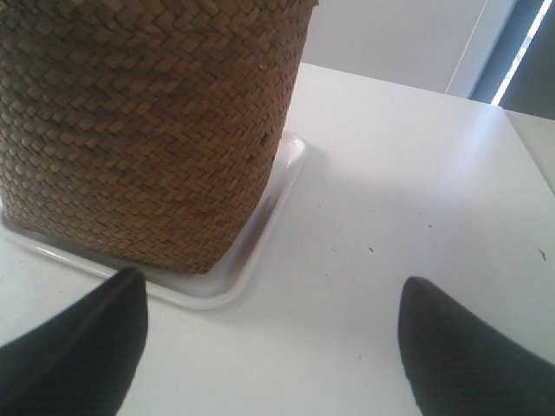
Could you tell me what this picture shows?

A brown woven basket sits on a pale tray on a white surface, with two dark, blurry gripper tips at the bottom edge.

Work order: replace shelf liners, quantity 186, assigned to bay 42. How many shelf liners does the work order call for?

186 shelf liners

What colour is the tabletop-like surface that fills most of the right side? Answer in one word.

White

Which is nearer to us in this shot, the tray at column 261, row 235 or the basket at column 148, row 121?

The basket

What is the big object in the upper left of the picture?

It is a woven basket.

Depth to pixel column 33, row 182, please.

25.6 cm

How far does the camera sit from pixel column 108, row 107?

21.0 cm

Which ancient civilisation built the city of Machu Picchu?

The Inca

